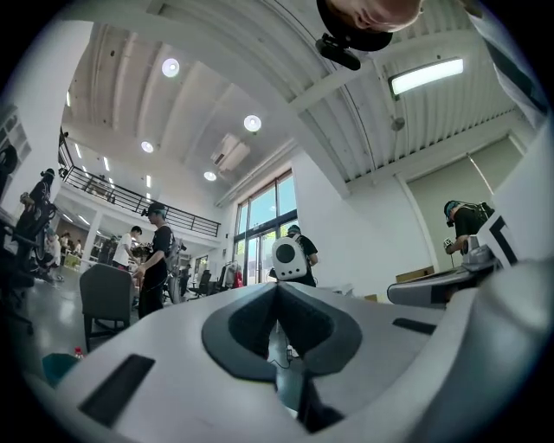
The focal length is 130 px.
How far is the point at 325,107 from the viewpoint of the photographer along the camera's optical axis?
121.8 centimetres

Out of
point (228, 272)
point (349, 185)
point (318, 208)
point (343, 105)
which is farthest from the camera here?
point (228, 272)

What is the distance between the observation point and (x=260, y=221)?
4726mm

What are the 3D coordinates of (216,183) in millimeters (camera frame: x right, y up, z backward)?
(-3096, 1871, -6436)

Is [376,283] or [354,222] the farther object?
[354,222]

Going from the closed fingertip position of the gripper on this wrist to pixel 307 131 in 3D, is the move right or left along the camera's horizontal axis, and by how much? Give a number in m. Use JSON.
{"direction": "right", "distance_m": 0.375}

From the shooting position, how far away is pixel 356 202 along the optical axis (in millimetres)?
2305

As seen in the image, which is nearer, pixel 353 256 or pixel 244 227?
pixel 353 256

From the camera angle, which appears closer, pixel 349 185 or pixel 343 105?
pixel 343 105

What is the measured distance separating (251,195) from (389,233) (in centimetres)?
503.2

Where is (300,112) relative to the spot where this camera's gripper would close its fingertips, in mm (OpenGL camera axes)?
(287, 1286, -1138)

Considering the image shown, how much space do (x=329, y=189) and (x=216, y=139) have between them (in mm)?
4643

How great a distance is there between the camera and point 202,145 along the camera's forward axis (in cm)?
459.6

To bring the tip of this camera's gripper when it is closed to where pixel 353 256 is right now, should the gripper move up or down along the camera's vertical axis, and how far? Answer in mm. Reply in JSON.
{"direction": "down", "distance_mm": 617}

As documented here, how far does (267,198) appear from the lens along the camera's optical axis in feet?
16.195

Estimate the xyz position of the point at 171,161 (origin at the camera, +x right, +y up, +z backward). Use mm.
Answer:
(-4806, 2689, -4819)

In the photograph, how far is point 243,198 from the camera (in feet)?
18.903

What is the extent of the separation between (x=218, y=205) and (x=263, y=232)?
11.337 ft

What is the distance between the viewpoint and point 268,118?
3.751 meters

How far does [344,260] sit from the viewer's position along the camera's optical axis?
85.58 inches

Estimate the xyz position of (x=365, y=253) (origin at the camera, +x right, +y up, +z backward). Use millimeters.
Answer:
(1553, -586, -1940)

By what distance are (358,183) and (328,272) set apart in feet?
6.183

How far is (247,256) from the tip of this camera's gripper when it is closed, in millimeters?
4751

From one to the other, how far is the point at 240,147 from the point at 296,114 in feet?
12.158

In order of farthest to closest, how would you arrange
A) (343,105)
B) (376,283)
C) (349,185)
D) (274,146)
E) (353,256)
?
1. (274,146)
2. (349,185)
3. (353,256)
4. (376,283)
5. (343,105)

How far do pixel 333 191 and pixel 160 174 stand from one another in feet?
21.703

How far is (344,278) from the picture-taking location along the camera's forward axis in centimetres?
205.2
